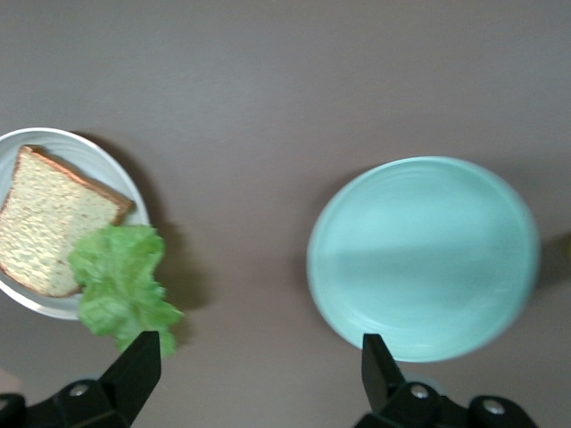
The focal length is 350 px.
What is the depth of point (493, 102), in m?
0.301
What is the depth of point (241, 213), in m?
0.349
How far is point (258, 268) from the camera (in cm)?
35.9
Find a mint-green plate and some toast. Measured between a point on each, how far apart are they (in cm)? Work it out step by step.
Mint-green plate: pixel (424, 259), depth ≈ 33.3 cm
Toast: pixel (49, 234), depth ≈ 35.2 cm
Gap across the image ≈ 37.8 cm
Depth gap = 35.2 - 33.3 = 1.9 cm
Total distance = sqrt(gap across the image^2 + depth gap^2) = sqrt(37.8^2 + 1.9^2) = 37.8 cm
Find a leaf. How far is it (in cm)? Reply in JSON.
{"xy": [121, 285], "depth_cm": 33.8}
